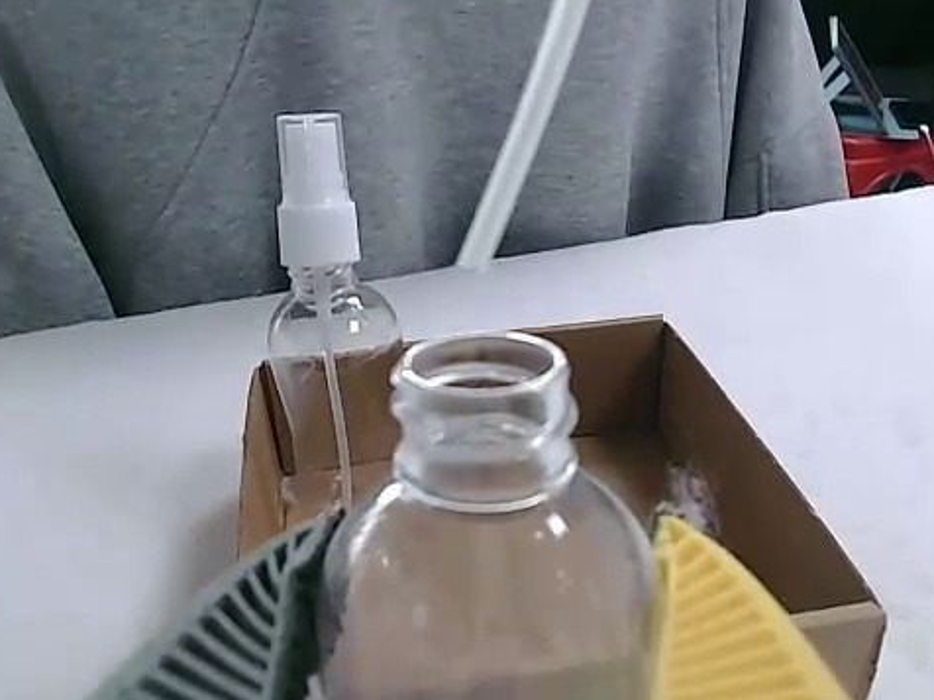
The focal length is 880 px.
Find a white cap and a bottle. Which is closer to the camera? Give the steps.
White cap: pixel (318, 236), depth ≈ 26.3 cm
Bottle: pixel (485, 608), depth ≈ 9.7 cm
Compare the depths: 9.7 < 26.3
Closer to the camera: bottle
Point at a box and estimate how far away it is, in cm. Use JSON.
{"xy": [654, 408], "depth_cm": 38.6}
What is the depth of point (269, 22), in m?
0.455
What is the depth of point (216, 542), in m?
0.341
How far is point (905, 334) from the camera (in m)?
0.443
